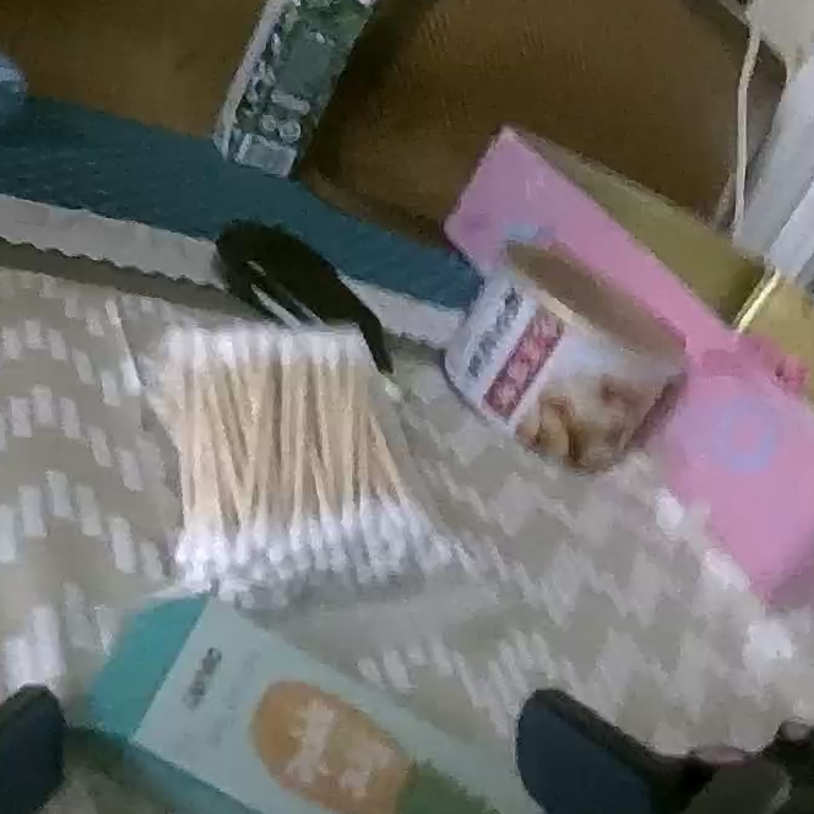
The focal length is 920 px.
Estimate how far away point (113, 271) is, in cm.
29.6
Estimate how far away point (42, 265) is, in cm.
27.9
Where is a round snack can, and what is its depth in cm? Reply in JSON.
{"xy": [557, 356], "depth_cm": 31.3}
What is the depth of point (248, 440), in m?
0.214
